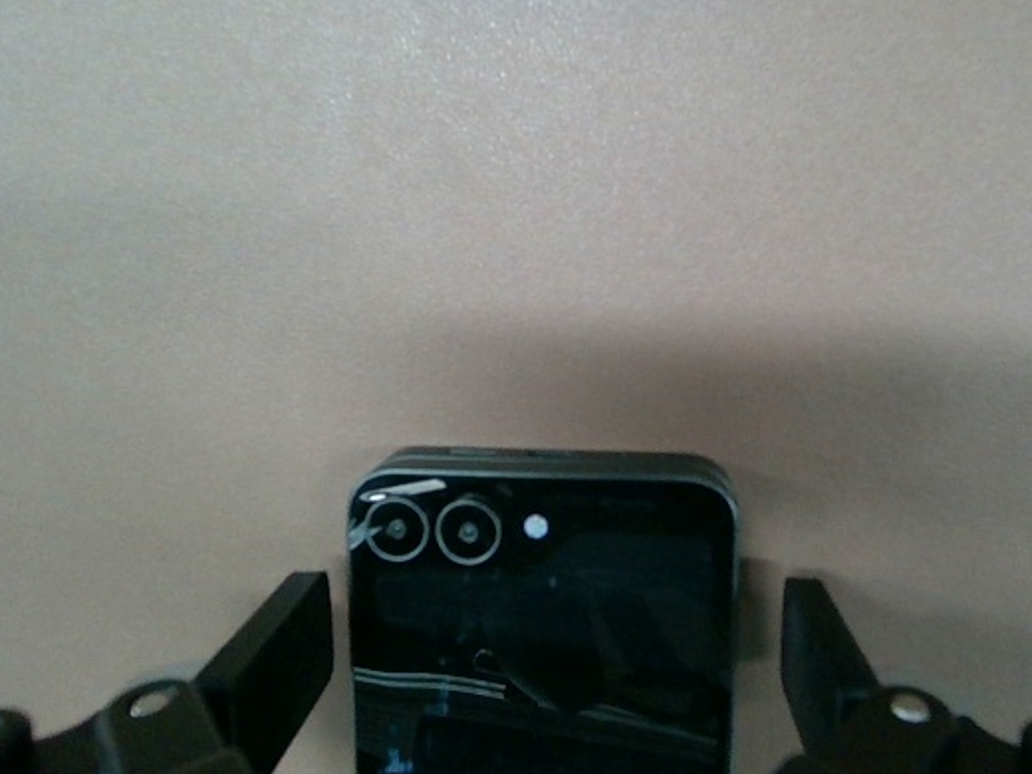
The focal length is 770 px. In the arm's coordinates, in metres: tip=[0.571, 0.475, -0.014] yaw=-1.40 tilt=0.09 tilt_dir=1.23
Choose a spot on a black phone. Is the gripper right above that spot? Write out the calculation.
Black phone: at (544, 634)
Spot straight below the gripper: (563, 596)
Gap right in the image: about 0.001 m
Gap up in the image: about 0.005 m, ignoring height (the point only appears below the landing spot because of the viewpoint)
Image right, in the arm's axes = (cos(yaw), sin(yaw)) = (cos(-1.40), sin(-1.40)) = (0.170, -0.985)
Image up, in the arm's axes = (-sin(yaw), cos(yaw)) = (0.985, 0.170)
Move = gap right * image right + gap up * image up = 0.001 * (0.170, -0.985) + 0.005 * (0.985, 0.170) = (0.005, 0.000) m
Target = tip + move = (0.571, 0.475) + (0.005, 0.000) = (0.576, 0.475) m
Length of the move = sqrt(0.005^2 + 0.000^2) = 0.005 m
Lined up (within 0.02 m)? 0.005 < 0.02, so yes
